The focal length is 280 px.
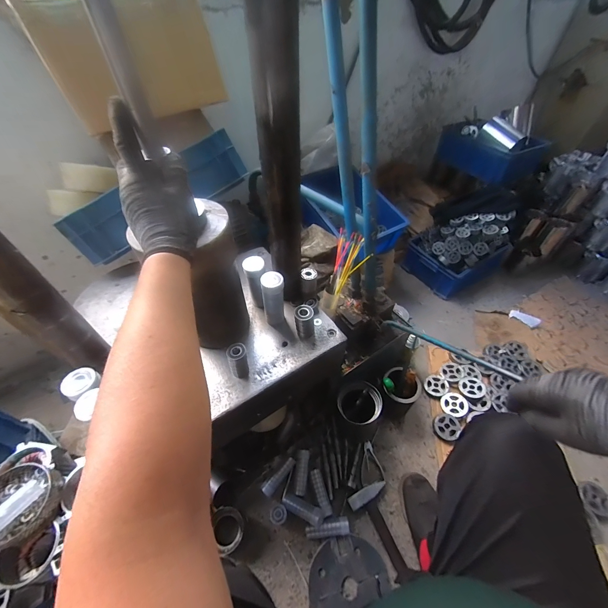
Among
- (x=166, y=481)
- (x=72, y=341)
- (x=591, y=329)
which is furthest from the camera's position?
(x=591, y=329)

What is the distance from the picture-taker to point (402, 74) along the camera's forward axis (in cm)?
120.5

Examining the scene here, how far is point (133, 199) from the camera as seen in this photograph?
0.324 m

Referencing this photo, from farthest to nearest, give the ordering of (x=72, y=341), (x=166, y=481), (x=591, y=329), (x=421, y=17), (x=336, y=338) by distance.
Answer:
(x=591, y=329)
(x=421, y=17)
(x=336, y=338)
(x=72, y=341)
(x=166, y=481)

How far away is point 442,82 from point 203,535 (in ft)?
6.188

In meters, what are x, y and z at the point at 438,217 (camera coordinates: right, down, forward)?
(0.571, -0.367, 1.195)

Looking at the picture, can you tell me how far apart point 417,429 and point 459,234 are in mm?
776

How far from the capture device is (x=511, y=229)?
4.414ft

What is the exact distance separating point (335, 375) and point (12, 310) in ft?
1.976

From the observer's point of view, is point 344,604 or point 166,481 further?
point 344,604

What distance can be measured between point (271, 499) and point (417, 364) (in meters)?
0.663

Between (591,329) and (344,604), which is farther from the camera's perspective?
(591,329)

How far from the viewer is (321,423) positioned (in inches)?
34.97

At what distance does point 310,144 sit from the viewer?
3.757 feet

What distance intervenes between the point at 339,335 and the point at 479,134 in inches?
54.46

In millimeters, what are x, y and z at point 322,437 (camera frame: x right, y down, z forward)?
(56, 414, 871)

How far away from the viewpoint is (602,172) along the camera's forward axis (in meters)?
1.210

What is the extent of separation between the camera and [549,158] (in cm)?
131.5

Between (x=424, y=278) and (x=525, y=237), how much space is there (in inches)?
20.45

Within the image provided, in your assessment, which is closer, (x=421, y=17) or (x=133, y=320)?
(x=133, y=320)

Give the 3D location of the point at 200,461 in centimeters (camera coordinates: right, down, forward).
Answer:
(-8.0, 12.1, 21.6)

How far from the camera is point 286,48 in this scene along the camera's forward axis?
1.118ft

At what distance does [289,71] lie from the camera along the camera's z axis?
1.174ft
